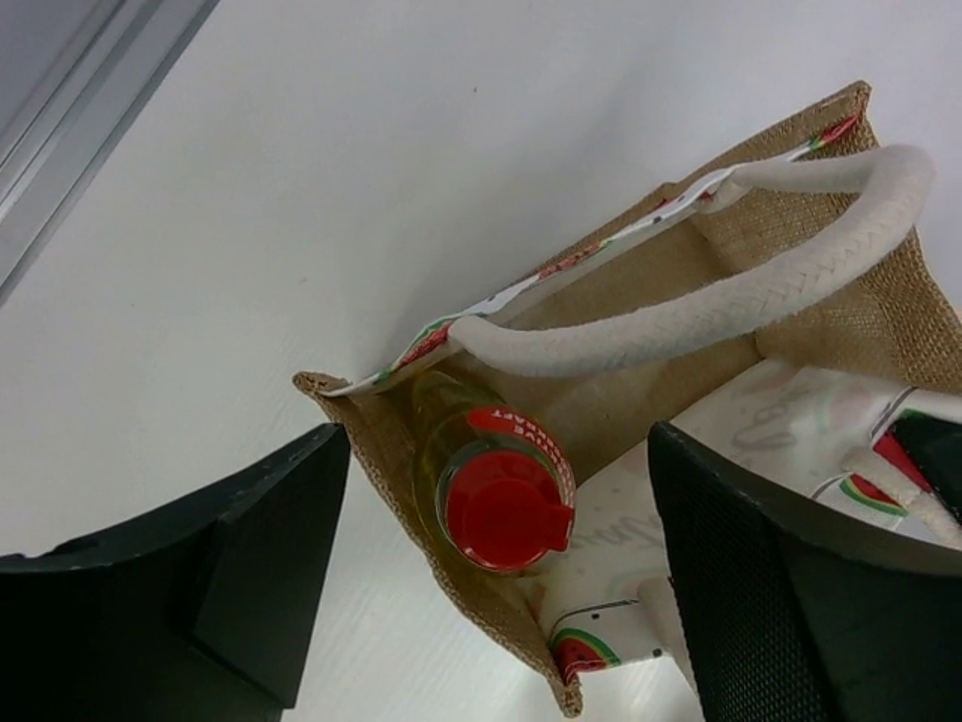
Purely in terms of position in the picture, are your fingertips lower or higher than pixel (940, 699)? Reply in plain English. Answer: The fingertips are higher in the picture.
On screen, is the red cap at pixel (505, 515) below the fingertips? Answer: Yes.
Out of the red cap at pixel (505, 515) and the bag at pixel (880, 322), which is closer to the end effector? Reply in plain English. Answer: Pretty sure it's the red cap.
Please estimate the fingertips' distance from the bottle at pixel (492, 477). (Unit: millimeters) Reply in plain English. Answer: Around 10 mm to the bottle at pixel (492, 477).
